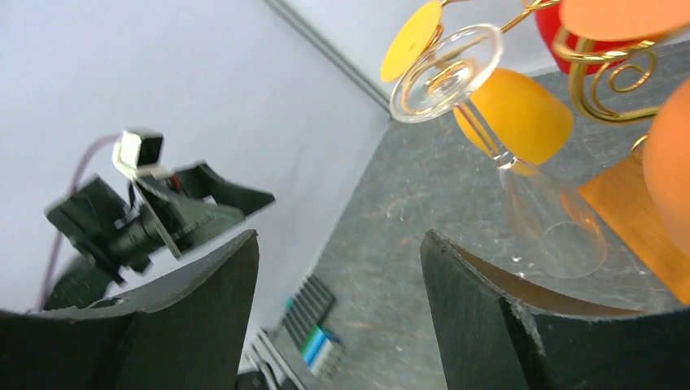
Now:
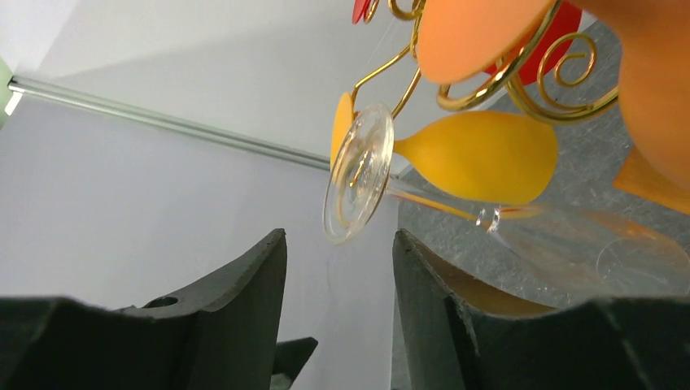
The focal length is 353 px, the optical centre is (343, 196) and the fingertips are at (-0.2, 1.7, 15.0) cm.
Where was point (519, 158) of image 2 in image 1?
[536, 131]
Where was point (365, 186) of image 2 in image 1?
[443, 89]
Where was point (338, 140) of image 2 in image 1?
[408, 42]
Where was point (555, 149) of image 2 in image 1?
[565, 137]
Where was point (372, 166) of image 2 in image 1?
[459, 76]
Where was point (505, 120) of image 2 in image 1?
[542, 95]
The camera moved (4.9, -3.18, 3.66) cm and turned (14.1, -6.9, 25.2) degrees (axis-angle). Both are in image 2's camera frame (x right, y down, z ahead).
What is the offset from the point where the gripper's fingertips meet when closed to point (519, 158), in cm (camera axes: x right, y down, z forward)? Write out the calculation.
Same point in image 1: (536, 131)
Lens distortion: small
With the camera's turn undone = (536, 131) rotated by (-14.1, 6.9, -25.2) degrees = (554, 127)
Parallax in x = 554 − 519 = 35 px
Pixels from centre = 554 − 343 = 211 px
Depth = (focal length × move right − pixels from centre × move ahead) ÷ parallax = (353 × 4.9 − 211 × 3.66) ÷ 35 = (1729.7 − 772.26) ÷ 35 = 957.44 ÷ 35 = 27.4 cm
Right of the camera = (x − centre x) × depth ÷ focal length = (519 − 343) × 27.4 ÷ 353 = 13.7 cm
Down from the camera = (y − centre y) × depth ÷ focal length = (158 − 196) × 27.4 ÷ 353 = -2.9 cm
From the fingertips = (right, down, depth) − fingertips = (13.7, -2.9, 27.4) − (-0.2, 1.7, 15.0) = (13.9, -4.6, 12.4) cm
If I closed now, would that point be between the fingertips? no
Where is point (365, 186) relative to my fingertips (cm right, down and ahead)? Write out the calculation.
Same point in image 1: (443, 89)
Lens distortion: small
With the camera's turn undone = (443, 89) rotated by (-14.1, 6.9, -25.2) degrees = (446, 134)
Parallax in x = 446 − 365 = 81 px
Pixels from centre = 446 − 343 = 103 px
Depth = (focal length × move right − pixels from centre × move ahead) ÷ parallax = (353 × 4.9 − 103 × 3.66) ÷ 81 = (1729.7 − 376.98) ÷ 81 = 1352.72 ÷ 81 = 16.7 cm
Right of the camera = (x − centre x) × depth ÷ focal length = (365 − 343) × 16.7 ÷ 353 = 1.0 cm
Down from the camera = (y − centre y) × depth ÷ focal length = (186 − 196) × 16.7 ÷ 353 = -0.5 cm
From the fingertips = (right, down, depth) − fingertips = (1.0, -0.5, 16.7) − (-0.2, 1.7, 15.0) = (1.2, -2.2, 1.7) cm
If I closed now, would that point be between the fingertips? no
